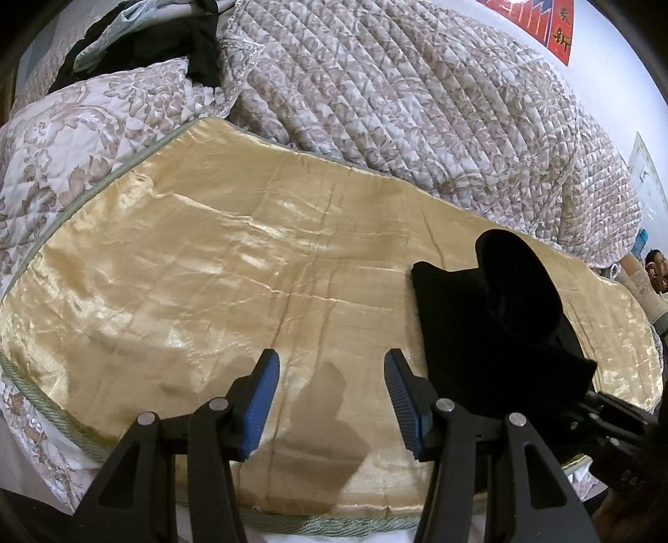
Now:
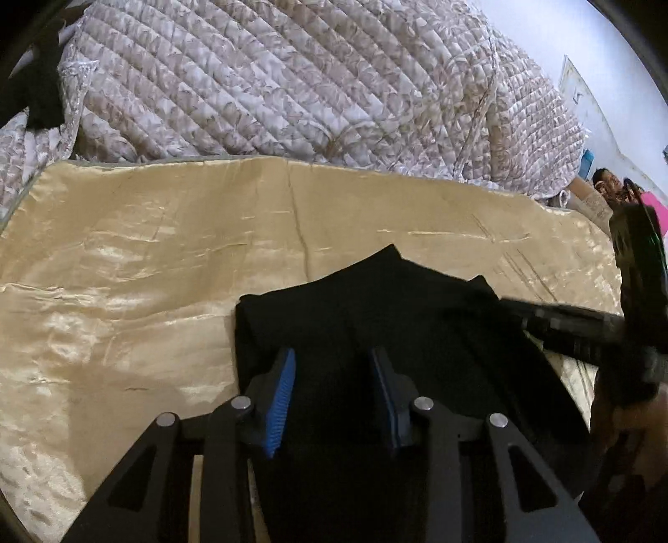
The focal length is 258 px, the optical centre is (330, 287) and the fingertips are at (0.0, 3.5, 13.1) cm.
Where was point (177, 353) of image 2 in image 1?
[372, 286]
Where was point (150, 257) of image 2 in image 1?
[328, 223]
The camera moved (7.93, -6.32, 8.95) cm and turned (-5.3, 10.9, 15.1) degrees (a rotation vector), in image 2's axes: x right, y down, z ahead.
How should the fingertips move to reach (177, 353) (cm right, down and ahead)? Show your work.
Same point in image 1: (372, 286)
Lens distortion: too large to triangulate
Estimated depth ≈ 12.9 cm
Right of the camera ≈ -9.0 cm
Down from the camera ≈ 3.9 cm
From the fingertips = (right, down, depth) - fingertips = (-9.0, 3.9, 12.9) - (0.0, 3.5, 13.1) = (-9.0, 0.4, -0.2) cm
Would the fingertips close on that exact spot? no
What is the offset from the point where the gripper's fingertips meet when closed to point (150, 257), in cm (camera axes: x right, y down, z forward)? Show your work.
Same point in image 1: (328, 223)
Lens distortion: too large to triangulate
Estimated depth ≈ 18.2 cm
Right of the camera ≈ -15.5 cm
Down from the camera ≈ -2.5 cm
From the fingertips = (right, down, depth) - fingertips = (-15.5, -2.5, 18.2) - (0.0, 3.5, 13.1) = (-15.5, -6.0, 5.1) cm
Would the fingertips close on that exact spot? no
